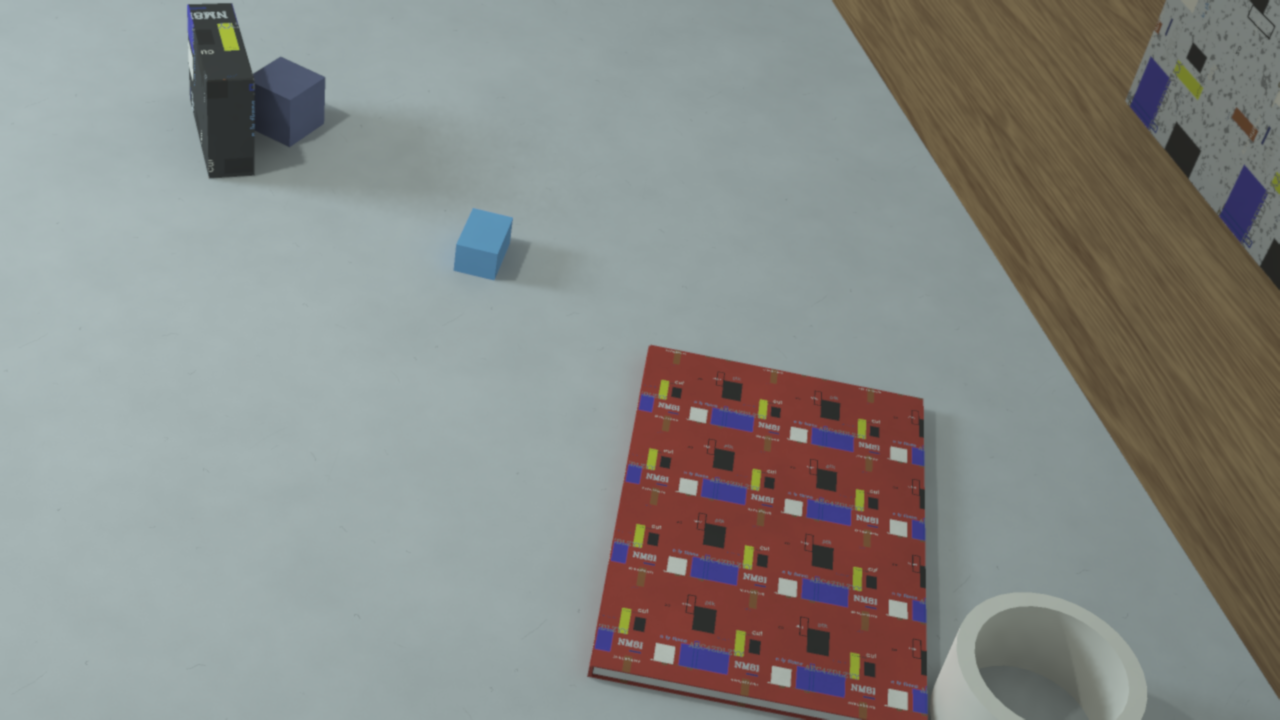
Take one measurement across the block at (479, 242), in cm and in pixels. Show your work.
Actual size: about 3.0 cm
Endpoints: (459, 238), (506, 249)
Size in the image = sqrt((506 - 459)^2 + (249 - 238)^2) = 48 px
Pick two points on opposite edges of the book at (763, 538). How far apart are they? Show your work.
Actual size: about 16.8 cm
Endpoints: (618, 511), (925, 568)
Size in the image = sqrt((925 - 618)^2 + (568 - 511)^2) = 312 px
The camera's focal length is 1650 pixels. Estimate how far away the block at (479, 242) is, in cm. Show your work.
Depth = focal length * actual size / size in the image = 1650 * 3.0 / 48 = 103.1 cm
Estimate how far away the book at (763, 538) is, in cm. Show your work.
Depth = focal length * actual size / size in the image = 1650 * 16.8 / 312 = 88.8 cm
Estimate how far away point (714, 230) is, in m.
1.102
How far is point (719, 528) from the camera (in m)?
0.886
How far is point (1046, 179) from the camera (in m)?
2.471
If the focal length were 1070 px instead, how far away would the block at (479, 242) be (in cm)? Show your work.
Depth = focal length * actual size / size in the image = 1070 * 3.0 / 48 = 66.9 cm
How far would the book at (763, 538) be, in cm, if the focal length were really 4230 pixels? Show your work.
Depth = focal length * actual size / size in the image = 4230 * 16.8 / 312 = 227.8 cm
